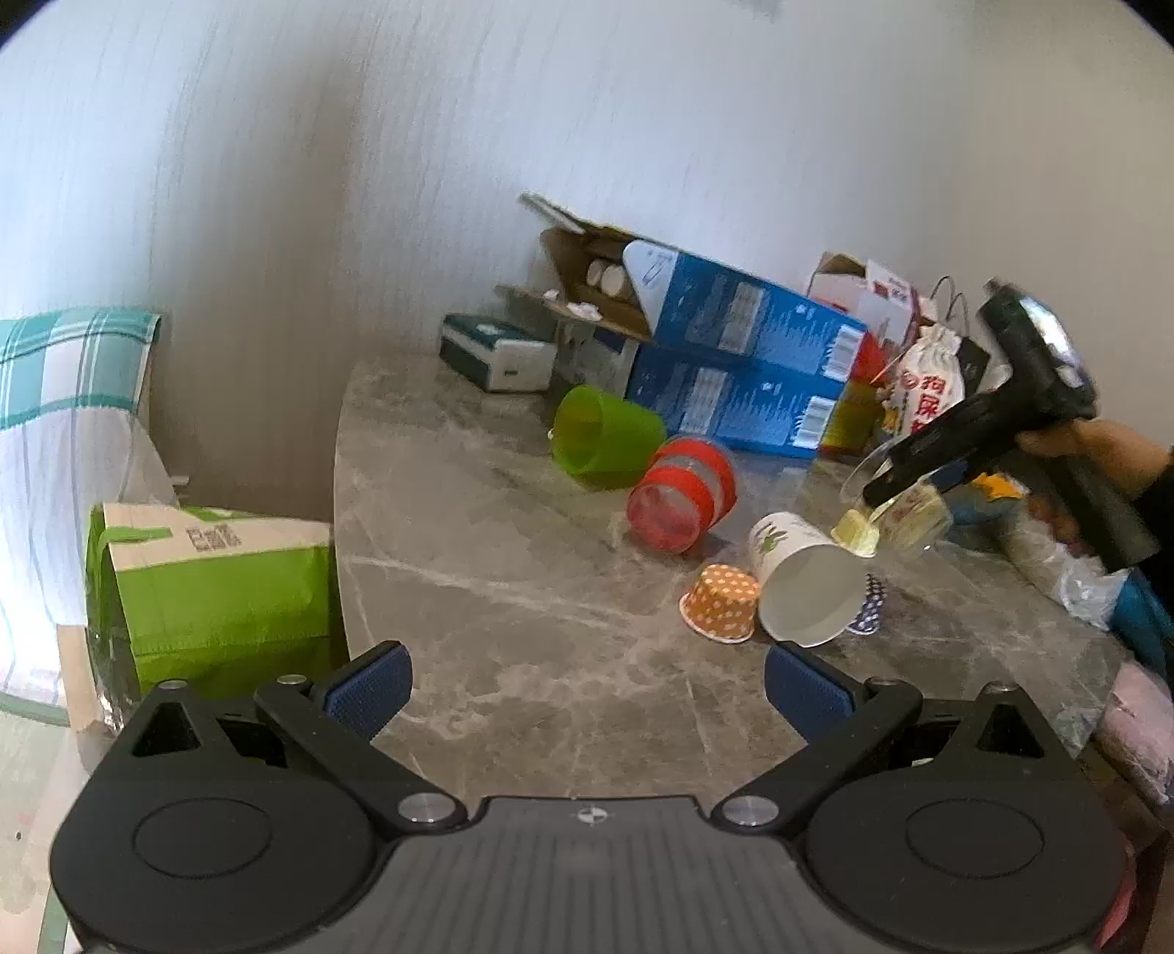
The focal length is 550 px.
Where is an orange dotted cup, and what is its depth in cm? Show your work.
Pixel: (723, 602)
Edge pixels: (714, 640), (723, 564)
Apparent size = sqrt((723 - 714)**2 + (640 - 564)**2) = 77 px
True size ~ 4.6 cm
Depth = focal length * true size / apparent size = 550 * 4.6 / 77 = 32.9 cm
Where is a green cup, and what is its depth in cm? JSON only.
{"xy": [606, 437], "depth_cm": 43.0}
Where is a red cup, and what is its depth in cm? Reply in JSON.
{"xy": [683, 503], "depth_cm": 35.9}
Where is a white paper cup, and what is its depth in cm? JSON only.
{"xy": [804, 580], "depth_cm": 30.5}
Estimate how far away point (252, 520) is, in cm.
42.1
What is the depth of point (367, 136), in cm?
51.0
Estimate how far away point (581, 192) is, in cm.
65.5
